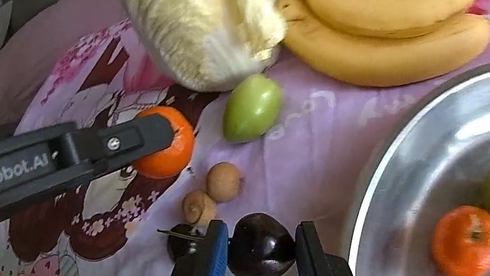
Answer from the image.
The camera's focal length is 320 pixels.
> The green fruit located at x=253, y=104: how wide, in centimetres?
About 3.7 cm.
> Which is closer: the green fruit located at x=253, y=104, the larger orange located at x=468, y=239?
the larger orange
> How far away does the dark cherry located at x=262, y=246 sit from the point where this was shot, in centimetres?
Close to 11.7 cm.
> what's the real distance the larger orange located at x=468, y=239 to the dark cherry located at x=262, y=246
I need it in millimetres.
It's about 96 mm.
